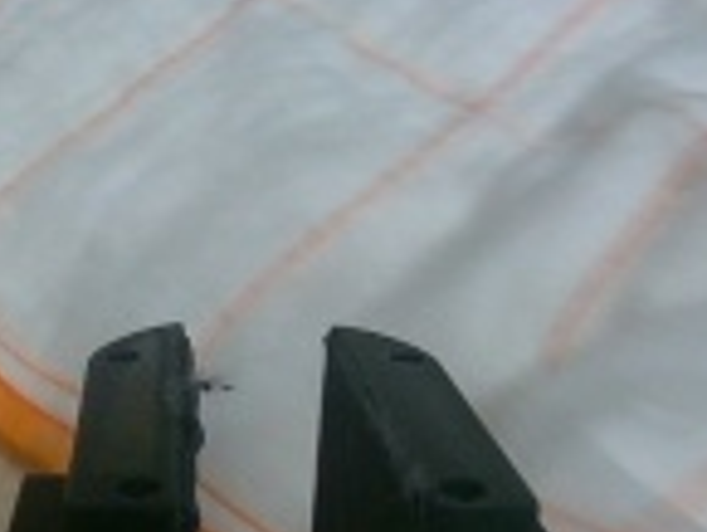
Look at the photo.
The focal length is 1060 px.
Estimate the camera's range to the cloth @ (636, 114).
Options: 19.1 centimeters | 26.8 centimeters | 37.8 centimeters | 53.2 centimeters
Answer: 19.1 centimeters
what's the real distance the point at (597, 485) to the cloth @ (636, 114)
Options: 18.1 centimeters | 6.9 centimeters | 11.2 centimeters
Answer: 6.9 centimeters
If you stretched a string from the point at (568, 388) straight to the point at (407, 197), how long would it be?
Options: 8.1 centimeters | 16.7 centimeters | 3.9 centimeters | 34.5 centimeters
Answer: 3.9 centimeters
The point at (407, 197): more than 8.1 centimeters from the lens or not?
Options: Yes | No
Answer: Yes
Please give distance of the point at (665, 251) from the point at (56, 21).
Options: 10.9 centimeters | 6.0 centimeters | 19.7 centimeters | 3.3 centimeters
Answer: 10.9 centimeters
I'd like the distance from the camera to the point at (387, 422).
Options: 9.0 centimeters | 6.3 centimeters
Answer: 9.0 centimeters
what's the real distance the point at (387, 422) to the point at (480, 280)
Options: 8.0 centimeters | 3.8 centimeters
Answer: 8.0 centimeters
